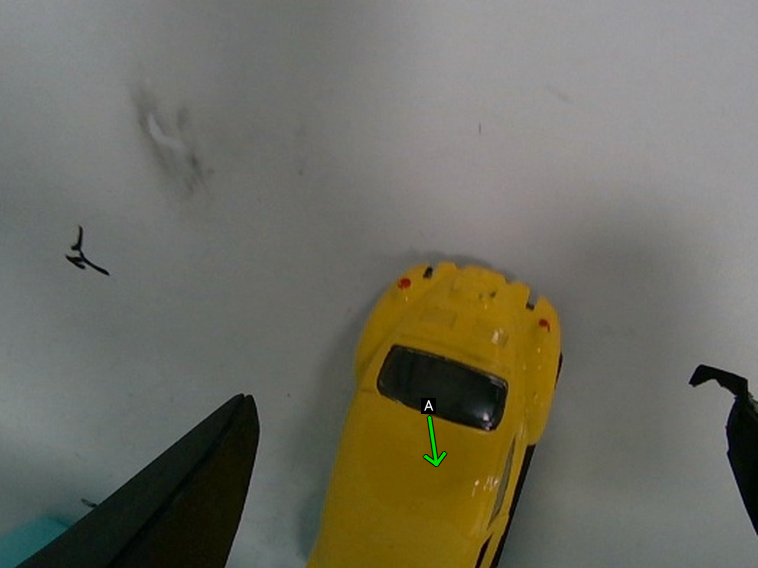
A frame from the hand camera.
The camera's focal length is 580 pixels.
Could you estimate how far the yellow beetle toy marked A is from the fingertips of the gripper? 21 mm.
